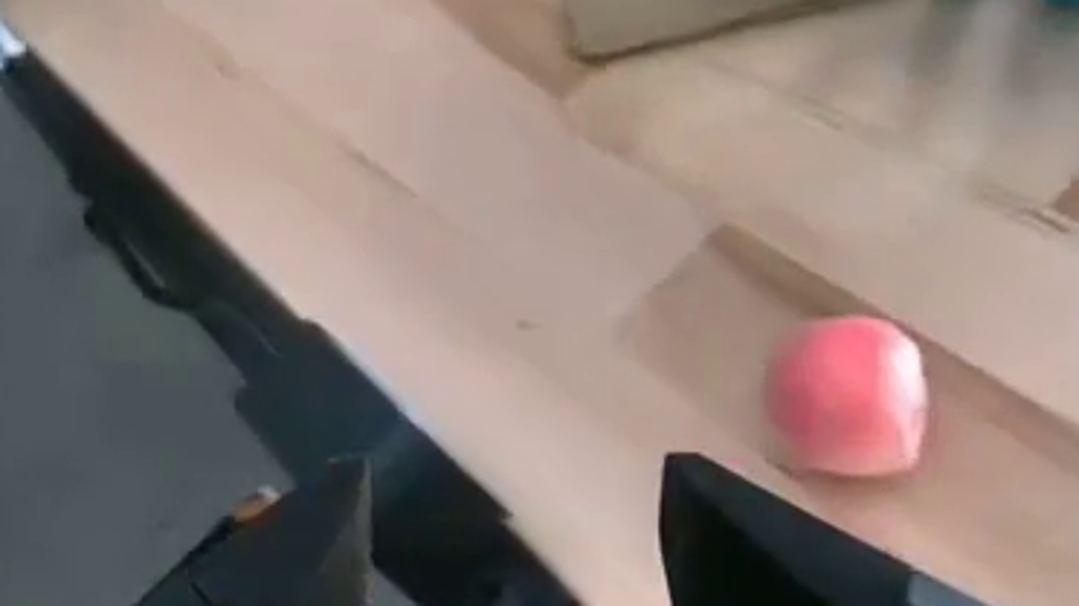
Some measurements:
grip width for the pink ball ... 30 mm
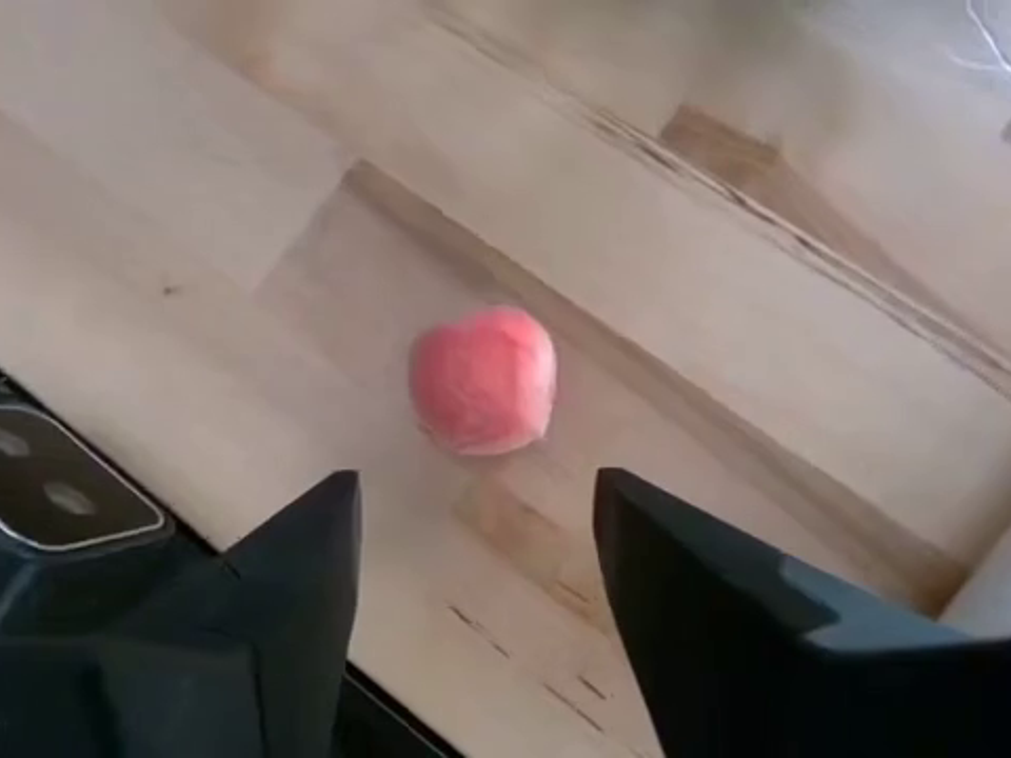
grip width for the pink fruit ... 29 mm
